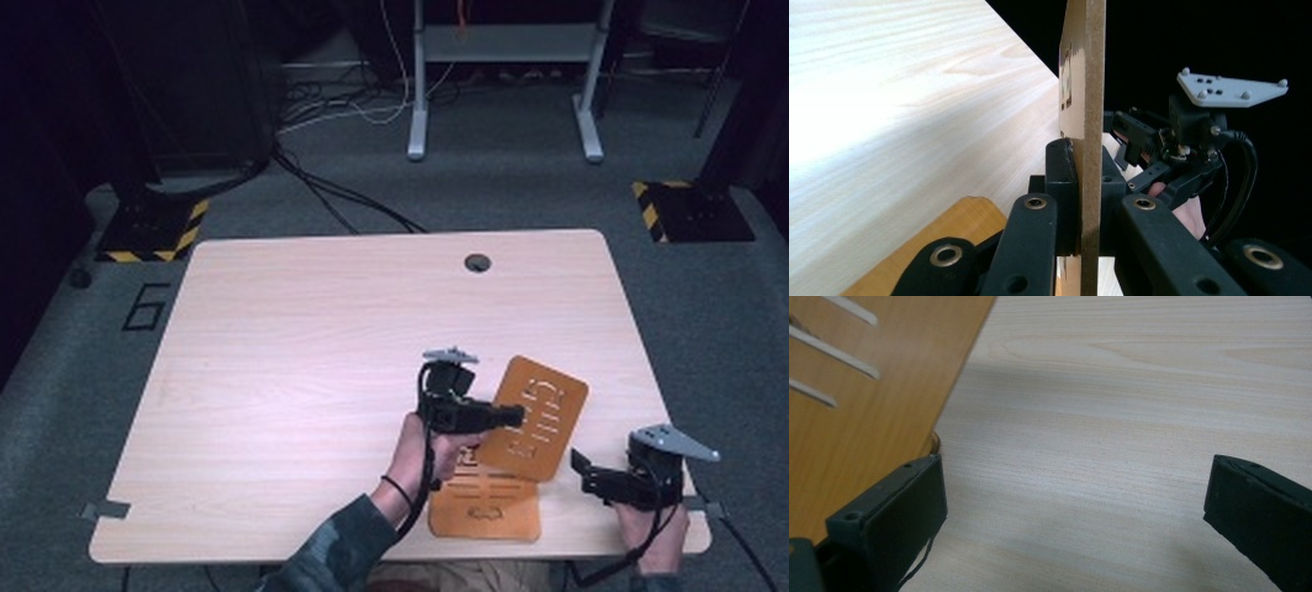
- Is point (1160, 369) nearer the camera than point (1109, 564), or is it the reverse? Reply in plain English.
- For point (1160, 369) versus point (1109, 564), closer to the camera is point (1109, 564).
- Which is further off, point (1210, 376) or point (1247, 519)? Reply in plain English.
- Comparing point (1247, 519) and point (1210, 376), the more distant object is point (1210, 376).
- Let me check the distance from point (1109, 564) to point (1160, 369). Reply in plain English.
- The estimated distance from point (1160, 369) to point (1109, 564) is 12.5 centimeters.
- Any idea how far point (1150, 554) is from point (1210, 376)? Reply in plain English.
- The vector from point (1150, 554) to point (1210, 376) has a length of 11.5 centimeters.
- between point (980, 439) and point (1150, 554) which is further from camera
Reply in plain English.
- For point (980, 439) versus point (1150, 554), the deeper object is point (980, 439).
